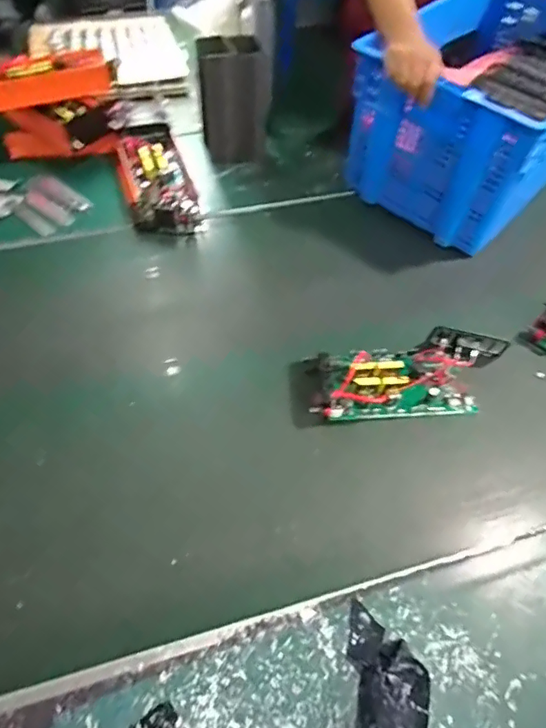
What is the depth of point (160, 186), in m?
1.095
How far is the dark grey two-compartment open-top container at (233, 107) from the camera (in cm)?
115.8
